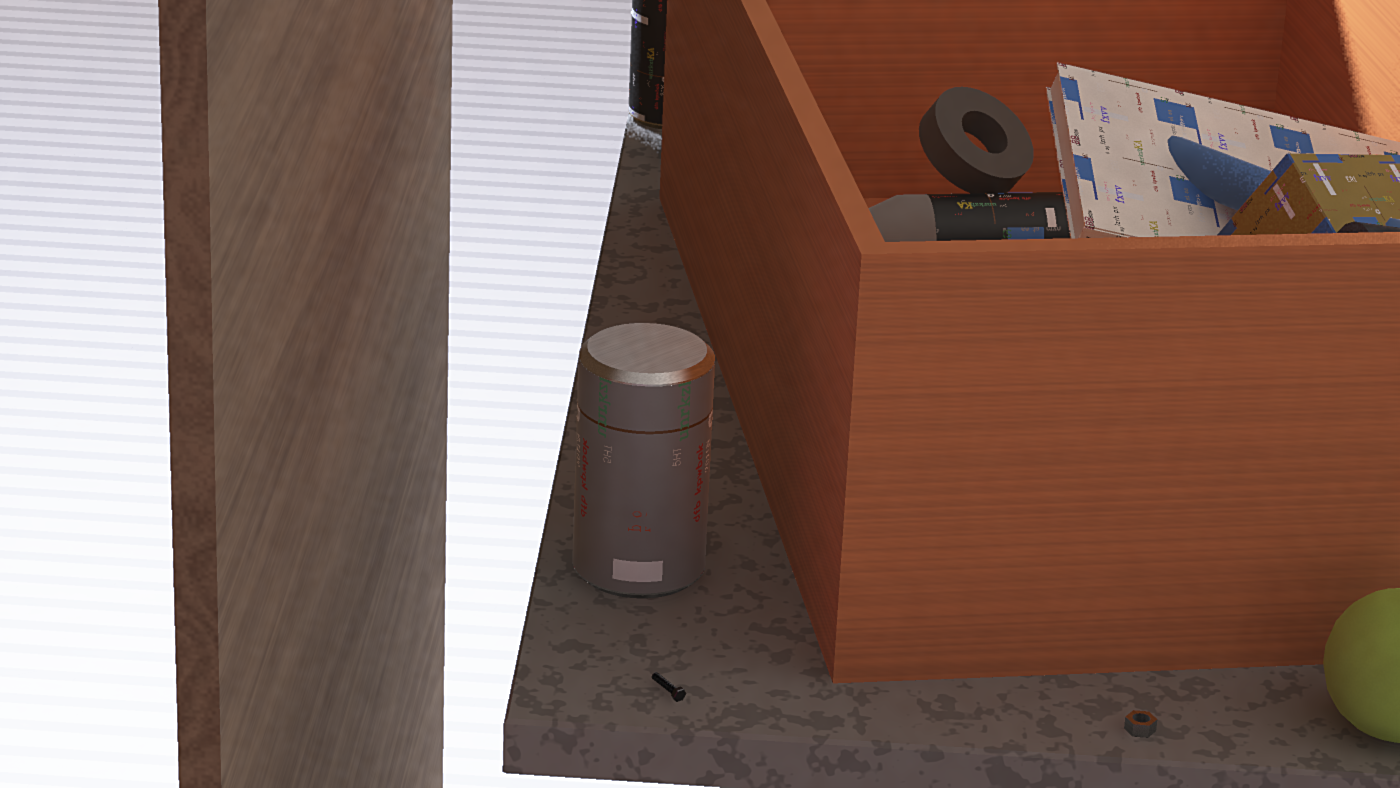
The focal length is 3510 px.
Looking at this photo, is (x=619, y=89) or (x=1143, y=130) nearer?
(x=1143, y=130)

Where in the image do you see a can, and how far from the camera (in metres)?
(642, 459), 1.683 metres

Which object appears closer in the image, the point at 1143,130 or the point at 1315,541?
the point at 1315,541

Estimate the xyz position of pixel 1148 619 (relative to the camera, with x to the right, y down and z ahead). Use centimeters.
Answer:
(21.3, 10.7, 166.4)

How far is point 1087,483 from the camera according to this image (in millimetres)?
1627

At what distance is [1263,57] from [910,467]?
0.68m

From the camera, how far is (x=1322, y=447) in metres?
1.64

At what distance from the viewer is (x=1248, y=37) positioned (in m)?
2.19

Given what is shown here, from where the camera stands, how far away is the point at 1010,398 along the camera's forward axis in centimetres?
160.2

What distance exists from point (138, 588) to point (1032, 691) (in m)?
1.74

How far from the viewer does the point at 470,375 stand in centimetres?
370.2

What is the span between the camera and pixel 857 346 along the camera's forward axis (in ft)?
5.18

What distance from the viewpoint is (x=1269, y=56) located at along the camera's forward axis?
219.3cm

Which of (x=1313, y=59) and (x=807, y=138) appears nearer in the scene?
(x=807, y=138)

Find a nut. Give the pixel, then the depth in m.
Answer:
[1140, 724], 1.618 m

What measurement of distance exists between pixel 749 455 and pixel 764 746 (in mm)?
289

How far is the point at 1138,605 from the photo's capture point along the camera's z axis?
65.36 inches

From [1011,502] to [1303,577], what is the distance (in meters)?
0.15

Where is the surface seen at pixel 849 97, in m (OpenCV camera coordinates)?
(0.092, -0.183, 2.163)
